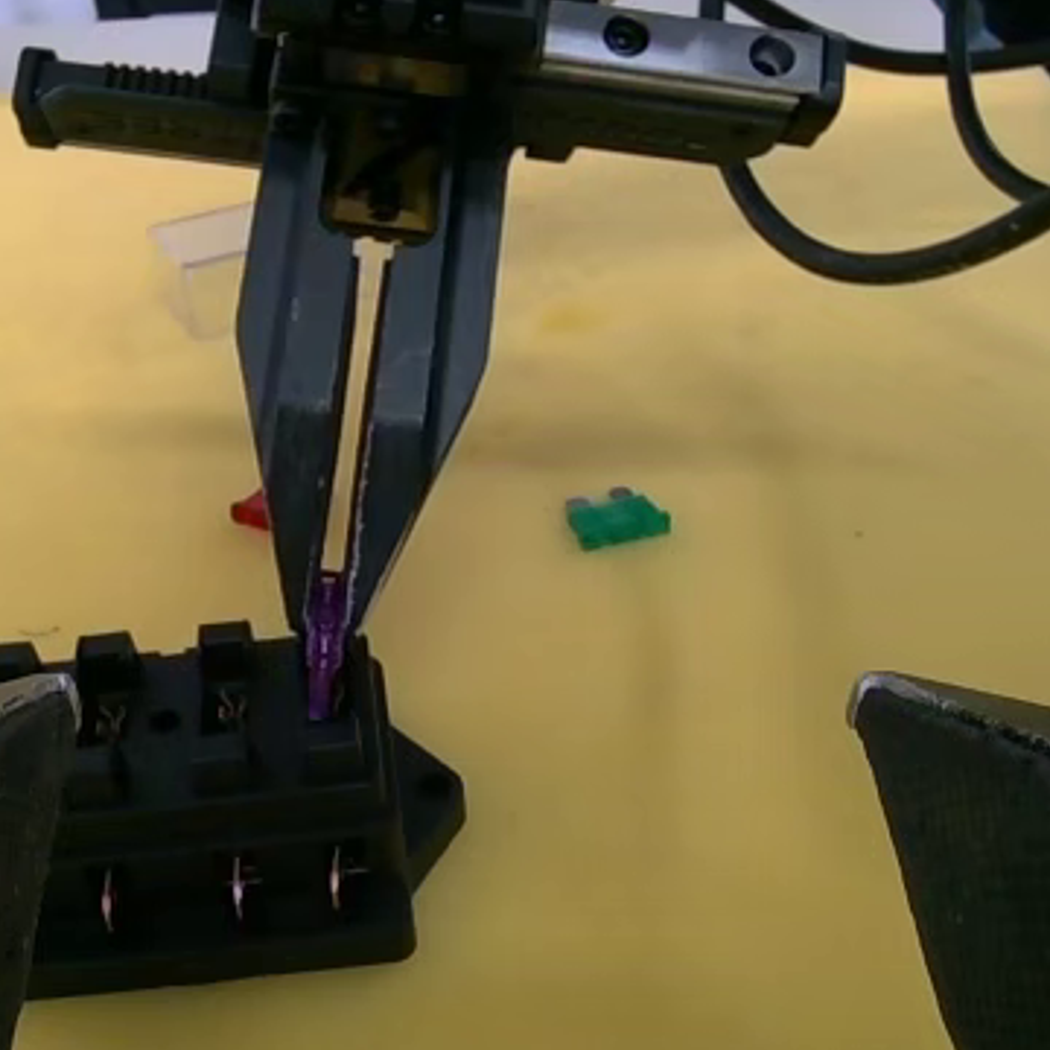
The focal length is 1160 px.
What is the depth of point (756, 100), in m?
0.16
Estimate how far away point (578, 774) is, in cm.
18.0
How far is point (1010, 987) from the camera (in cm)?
7.9
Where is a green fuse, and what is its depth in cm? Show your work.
Location: (616, 523)
Endpoints: (571, 527), (662, 507)
Size in pixels = sqrt((662 - 571)**2 + (527 - 507)**2) = 93 px
Physical size ~ 1.9 cm
Depth = focal length * physical size / size in pixels = 1160 * 1.9 / 93 = 23.7 cm
